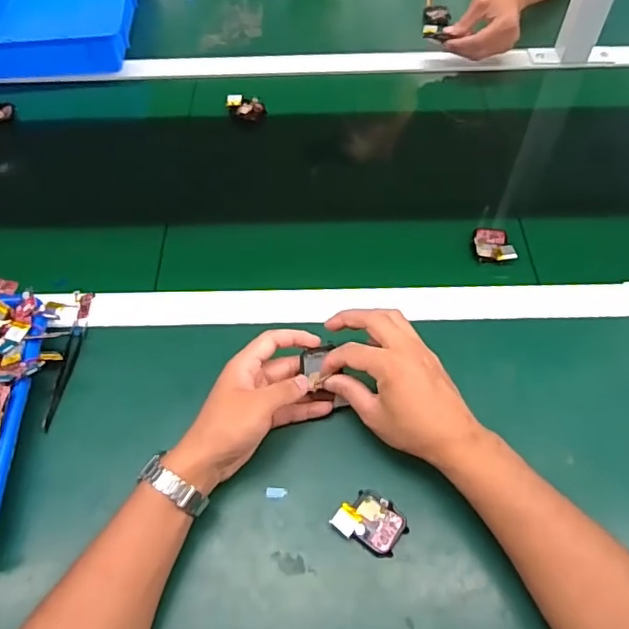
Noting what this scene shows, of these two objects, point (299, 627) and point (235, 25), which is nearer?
point (299, 627)

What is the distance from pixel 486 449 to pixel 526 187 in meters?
0.666

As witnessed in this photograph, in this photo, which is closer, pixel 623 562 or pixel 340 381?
pixel 623 562

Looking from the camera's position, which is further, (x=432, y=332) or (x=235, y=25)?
(x=235, y=25)

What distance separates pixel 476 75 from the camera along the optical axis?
32.19 inches

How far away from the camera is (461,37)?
2.411ft

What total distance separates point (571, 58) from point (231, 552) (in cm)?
77.0

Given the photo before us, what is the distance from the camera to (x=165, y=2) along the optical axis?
101.1 cm

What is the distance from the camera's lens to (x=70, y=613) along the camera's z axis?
0.359m

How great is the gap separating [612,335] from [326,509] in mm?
329

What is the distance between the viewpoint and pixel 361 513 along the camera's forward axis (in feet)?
1.438

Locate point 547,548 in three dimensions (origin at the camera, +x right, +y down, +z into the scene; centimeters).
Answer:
(15.8, 15.9, 37.0)

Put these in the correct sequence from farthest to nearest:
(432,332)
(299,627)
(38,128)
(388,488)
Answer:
(38,128) > (432,332) > (388,488) > (299,627)

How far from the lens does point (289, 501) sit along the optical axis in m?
0.454

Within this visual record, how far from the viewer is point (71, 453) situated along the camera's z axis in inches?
18.96

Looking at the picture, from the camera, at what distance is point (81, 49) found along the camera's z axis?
73.7 centimetres

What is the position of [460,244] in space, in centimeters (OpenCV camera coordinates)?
(16.1, -7.7, 59.9)

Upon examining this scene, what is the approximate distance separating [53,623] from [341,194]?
1128 mm

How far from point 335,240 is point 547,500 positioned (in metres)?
0.355

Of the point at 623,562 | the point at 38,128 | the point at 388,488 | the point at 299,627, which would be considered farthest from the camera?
the point at 38,128

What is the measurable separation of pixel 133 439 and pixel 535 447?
1.192ft

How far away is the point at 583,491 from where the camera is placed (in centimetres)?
45.8

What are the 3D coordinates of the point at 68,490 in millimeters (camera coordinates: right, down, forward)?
(-209, 149, 461)
